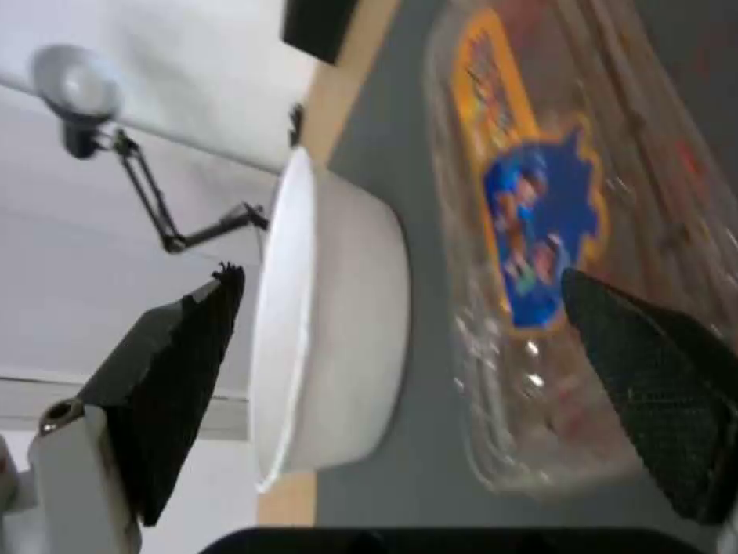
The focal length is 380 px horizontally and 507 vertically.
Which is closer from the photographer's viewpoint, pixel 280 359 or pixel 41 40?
pixel 280 359

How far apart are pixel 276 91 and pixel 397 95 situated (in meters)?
0.554

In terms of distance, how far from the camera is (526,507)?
0.608 feet

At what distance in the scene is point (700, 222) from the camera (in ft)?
0.429

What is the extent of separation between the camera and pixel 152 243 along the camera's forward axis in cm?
109.5

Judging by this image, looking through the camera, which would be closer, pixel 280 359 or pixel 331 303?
pixel 331 303

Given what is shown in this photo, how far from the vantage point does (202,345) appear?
10.1cm

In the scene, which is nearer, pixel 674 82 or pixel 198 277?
pixel 674 82

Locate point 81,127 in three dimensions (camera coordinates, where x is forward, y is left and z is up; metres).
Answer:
(0.653, 0.494, 0.193)

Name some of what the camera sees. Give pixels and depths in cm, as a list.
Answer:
- tray [575,255]: 16.3 cm

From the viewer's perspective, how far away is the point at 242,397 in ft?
3.519

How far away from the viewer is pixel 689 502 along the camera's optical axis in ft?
0.245

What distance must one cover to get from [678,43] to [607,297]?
10.3cm

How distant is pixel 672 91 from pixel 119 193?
47.96 inches

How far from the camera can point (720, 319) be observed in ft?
0.397

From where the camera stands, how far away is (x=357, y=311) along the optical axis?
27.3cm

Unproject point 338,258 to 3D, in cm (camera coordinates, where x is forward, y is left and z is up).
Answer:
(27.3, 2.2, 1.0)

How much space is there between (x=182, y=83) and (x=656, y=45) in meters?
0.889
